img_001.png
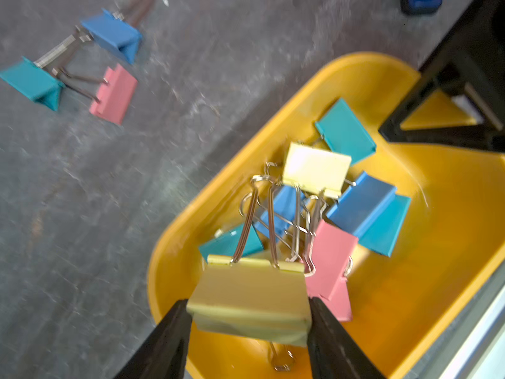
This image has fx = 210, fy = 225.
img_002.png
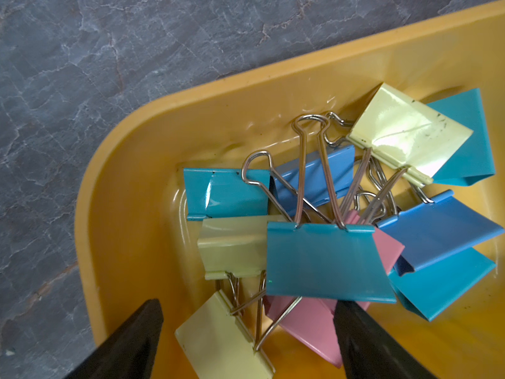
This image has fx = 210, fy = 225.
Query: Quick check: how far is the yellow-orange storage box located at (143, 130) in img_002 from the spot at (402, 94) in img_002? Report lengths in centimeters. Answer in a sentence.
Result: From the yellow-orange storage box located at (143, 130) in img_002 to the spot at (402, 94) in img_002 it is 13.5 centimeters.
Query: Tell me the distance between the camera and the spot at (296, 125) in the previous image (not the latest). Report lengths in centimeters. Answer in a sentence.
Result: Seen from the camera, the spot at (296, 125) in the previous image (not the latest) lies at a depth of 18.0 centimeters.
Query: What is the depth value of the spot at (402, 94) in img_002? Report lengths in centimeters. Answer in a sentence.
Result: The image puts the spot at (402, 94) in img_002 at a depth of 11.9 centimeters.
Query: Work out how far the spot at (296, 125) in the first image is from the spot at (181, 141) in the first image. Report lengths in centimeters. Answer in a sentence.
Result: The 3D distance between the spot at (296, 125) in the first image and the spot at (181, 141) in the first image comes to 12.1 centimeters.
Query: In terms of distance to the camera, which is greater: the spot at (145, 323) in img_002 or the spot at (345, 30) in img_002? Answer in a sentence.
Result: Seen from the camera, of the spot at (145, 323) in img_002 and the spot at (345, 30) in img_002 the further one is the spot at (345, 30) in img_002.
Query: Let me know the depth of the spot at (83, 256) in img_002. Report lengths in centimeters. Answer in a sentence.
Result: The camera is separated from the spot at (83, 256) in img_002 by 8.1 centimeters.
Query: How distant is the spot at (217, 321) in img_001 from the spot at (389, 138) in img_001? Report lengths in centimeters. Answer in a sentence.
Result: Taking depth into account, the spot at (389, 138) in img_001 and the spot at (217, 321) in img_001 are 17.3 centimeters apart.
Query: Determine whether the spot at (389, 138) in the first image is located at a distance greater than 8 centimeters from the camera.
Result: Yep.
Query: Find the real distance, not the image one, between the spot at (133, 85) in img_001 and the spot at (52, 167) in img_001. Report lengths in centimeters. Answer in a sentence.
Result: The vector from the spot at (133, 85) in img_001 to the spot at (52, 167) in img_001 has a length of 12.1 centimeters.
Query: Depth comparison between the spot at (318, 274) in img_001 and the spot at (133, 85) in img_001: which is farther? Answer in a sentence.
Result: For the spot at (318, 274) in img_001 versus the spot at (133, 85) in img_001, the deeper object is the spot at (133, 85) in img_001.
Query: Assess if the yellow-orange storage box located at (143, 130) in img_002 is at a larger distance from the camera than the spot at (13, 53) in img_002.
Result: Nope.
